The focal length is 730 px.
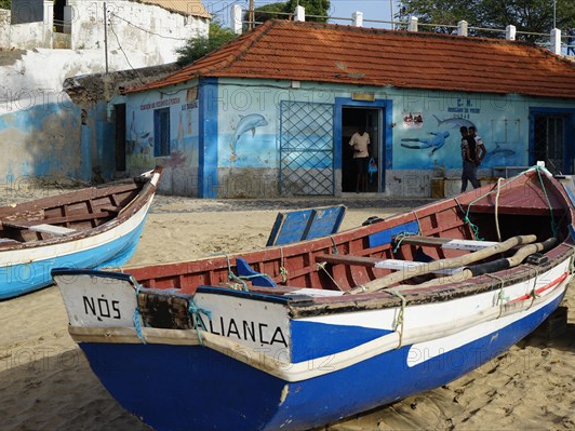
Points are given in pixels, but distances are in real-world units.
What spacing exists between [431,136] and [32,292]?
1204cm

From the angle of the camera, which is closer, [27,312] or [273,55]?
[27,312]

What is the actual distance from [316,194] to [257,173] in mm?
1559

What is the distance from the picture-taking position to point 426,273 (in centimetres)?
582

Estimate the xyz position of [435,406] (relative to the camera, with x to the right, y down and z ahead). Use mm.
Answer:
(1007, 1306, 4954)

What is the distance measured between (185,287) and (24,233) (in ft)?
16.1

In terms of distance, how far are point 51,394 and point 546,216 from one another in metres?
4.85

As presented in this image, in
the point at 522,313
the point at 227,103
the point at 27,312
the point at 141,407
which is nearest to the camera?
the point at 141,407

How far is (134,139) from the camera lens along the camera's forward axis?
1937 centimetres

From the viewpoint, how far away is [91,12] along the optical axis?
26.1m

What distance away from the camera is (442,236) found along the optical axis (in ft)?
23.5

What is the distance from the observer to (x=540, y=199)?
23.6 feet

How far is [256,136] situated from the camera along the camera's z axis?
16740 millimetres

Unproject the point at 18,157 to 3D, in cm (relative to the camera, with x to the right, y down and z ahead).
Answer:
(-681, -148, 1847)

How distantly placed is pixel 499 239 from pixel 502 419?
285 cm

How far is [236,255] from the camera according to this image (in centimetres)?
541

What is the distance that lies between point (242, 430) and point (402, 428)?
48.4 inches

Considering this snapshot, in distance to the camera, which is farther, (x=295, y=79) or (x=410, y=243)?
(x=295, y=79)

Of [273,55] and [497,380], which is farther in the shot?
[273,55]

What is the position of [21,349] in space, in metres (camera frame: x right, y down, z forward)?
(-2.43, 1.22, 6.64)

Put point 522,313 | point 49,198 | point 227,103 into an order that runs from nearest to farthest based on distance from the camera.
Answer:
1. point 522,313
2. point 49,198
3. point 227,103

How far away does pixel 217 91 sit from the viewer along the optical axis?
16.3 meters

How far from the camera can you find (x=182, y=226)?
12.1 metres
